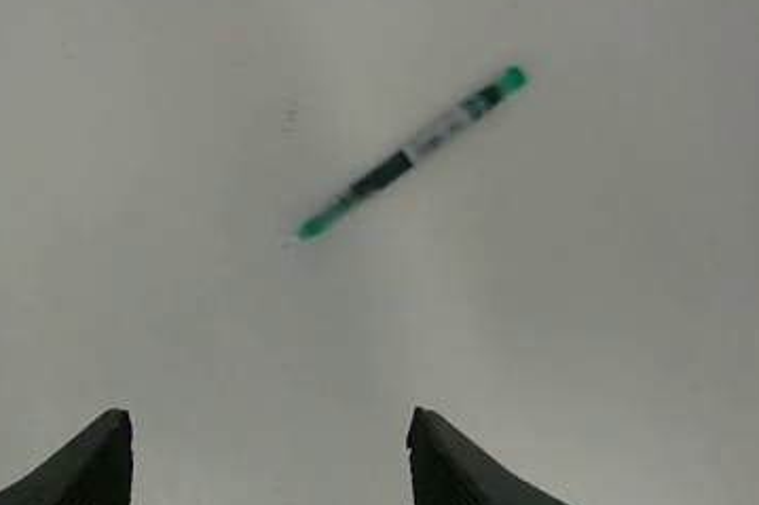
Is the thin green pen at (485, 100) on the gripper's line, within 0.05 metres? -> No
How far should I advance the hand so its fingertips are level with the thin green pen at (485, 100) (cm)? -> 21.5 centimetres
